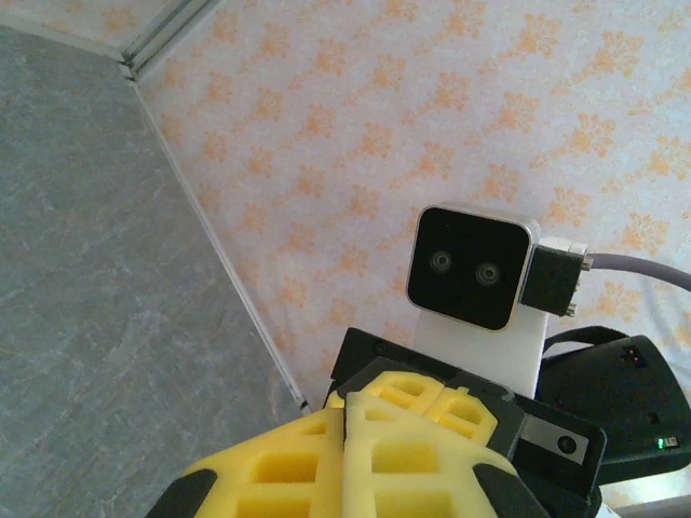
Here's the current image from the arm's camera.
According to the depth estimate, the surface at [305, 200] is twenty-seven inches from the camera.
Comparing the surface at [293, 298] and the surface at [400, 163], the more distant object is the surface at [293, 298].
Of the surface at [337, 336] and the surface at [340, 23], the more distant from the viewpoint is the surface at [337, 336].
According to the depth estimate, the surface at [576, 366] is nine inches from the camera.
